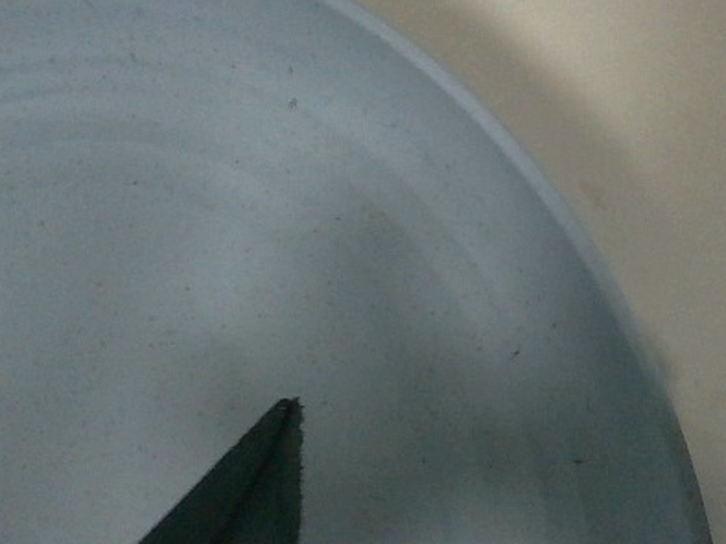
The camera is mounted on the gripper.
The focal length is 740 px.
The spot at (290, 419) closer than the spot at (710, 380)? Reply YES or NO.
Answer: YES
Do you think the spot at (618, 473) or the spot at (164, 410) is closer to the camera?
Answer: The spot at (618, 473) is closer to the camera.
Please identify which of the spot at (72, 72) and the spot at (411, 299) is nearest the camera.
Answer: The spot at (411, 299) sits closer.
What's the distance to the spot at (251, 390) from the camera position?
Answer: 13.3 cm or so.
Straight-line distance, the spot at (290, 419) to the spot at (618, 473)?
Answer: Best guess: 4.7 cm.
